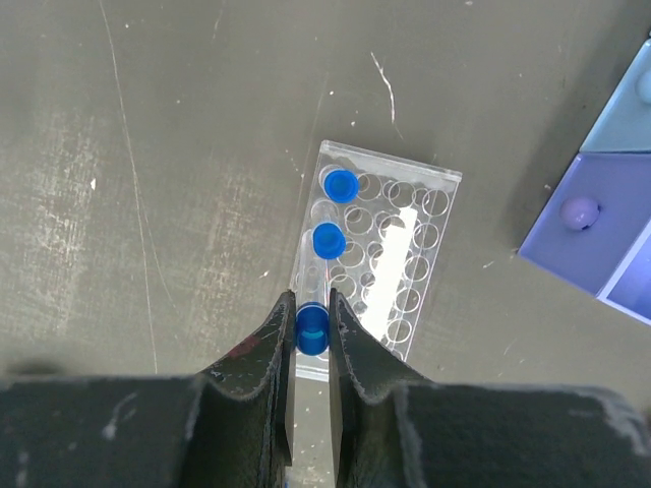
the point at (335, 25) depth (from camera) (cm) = 22.2
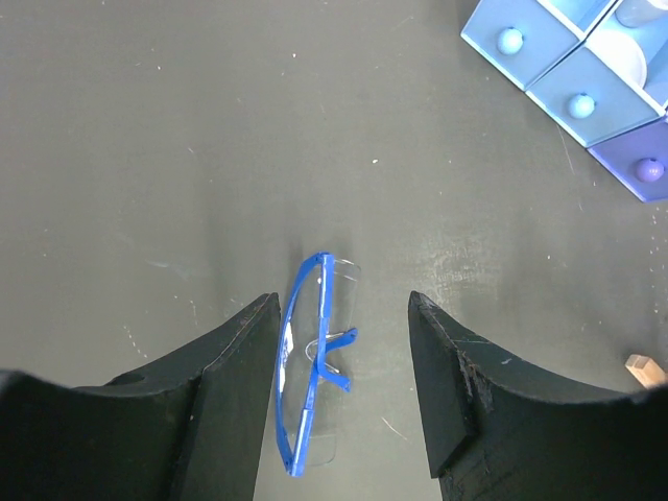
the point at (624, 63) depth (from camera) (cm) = 32.9
